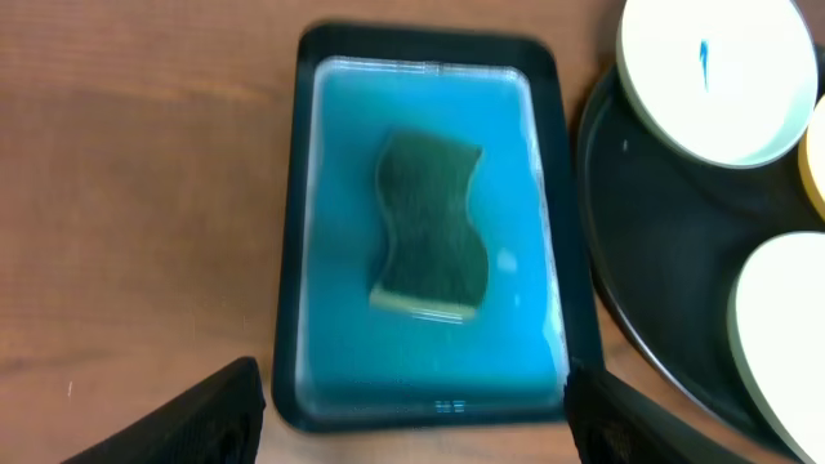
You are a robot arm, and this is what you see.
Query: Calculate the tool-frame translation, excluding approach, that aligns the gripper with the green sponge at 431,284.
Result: You'd move 0.9 cm right and 6.8 cm down.
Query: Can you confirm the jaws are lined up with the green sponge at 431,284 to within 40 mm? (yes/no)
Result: No
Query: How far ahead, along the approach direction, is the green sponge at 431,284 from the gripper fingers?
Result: 14.4 cm in the pointing direction.
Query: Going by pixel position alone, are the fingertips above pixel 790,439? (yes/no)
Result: Yes.
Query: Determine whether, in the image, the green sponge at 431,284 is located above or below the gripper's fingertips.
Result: The green sponge at 431,284 appears above the gripper's fingertips in the image.
